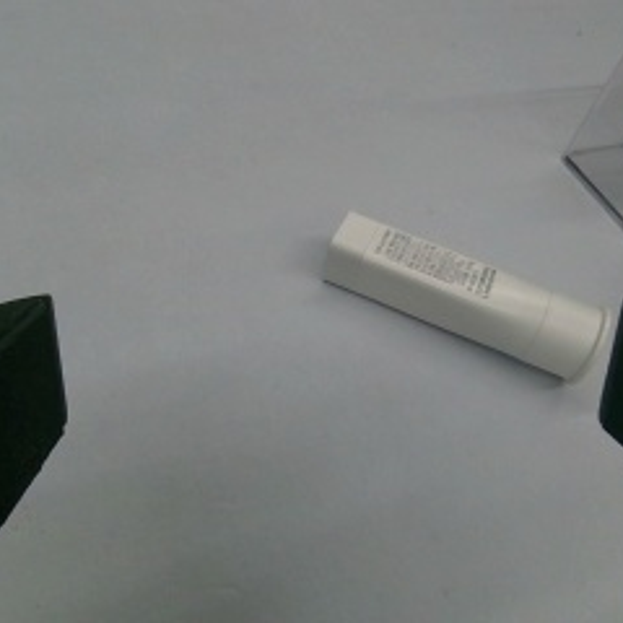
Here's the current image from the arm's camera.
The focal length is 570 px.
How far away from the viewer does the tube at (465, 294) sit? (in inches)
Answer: The tube at (465, 294) appears at a camera distance of 7.0 inches.
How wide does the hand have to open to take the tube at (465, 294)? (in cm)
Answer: The tube at (465, 294) has a width of 2.3 centimetres.
